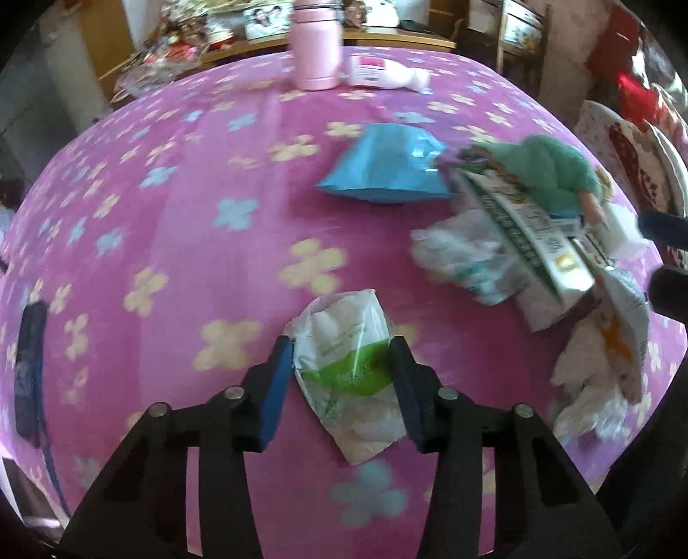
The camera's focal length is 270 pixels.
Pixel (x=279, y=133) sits 24 centimeters from the camera.
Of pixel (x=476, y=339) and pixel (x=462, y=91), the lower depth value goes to pixel (x=476, y=339).
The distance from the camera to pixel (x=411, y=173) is 17 centimeters.
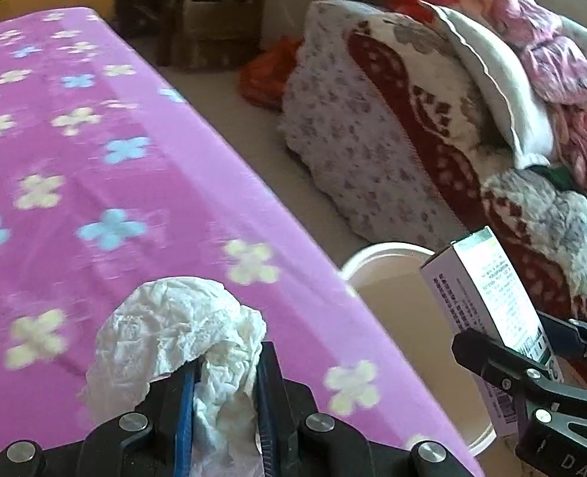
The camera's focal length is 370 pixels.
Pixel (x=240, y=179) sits 30 centimeters from the camera.
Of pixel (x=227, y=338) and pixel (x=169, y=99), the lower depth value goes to pixel (x=227, y=338).
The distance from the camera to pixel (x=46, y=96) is 30 centimeters.
